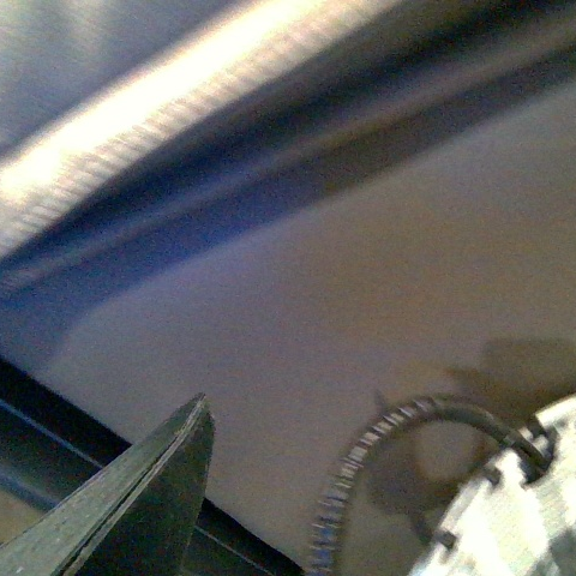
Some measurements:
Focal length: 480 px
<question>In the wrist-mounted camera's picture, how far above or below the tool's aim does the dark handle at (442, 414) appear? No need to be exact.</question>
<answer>8 centimetres down</answer>
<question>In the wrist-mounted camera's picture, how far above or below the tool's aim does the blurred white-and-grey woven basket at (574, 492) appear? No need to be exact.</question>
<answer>17 centimetres down</answer>
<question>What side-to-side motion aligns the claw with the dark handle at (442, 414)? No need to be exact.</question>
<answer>3 centimetres to the right</answer>
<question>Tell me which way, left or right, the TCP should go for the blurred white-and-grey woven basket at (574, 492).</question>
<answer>Right</answer>
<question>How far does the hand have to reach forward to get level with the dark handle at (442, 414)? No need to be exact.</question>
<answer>8 centimetres</answer>
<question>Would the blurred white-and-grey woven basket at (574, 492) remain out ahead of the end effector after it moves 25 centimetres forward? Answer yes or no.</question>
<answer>No</answer>
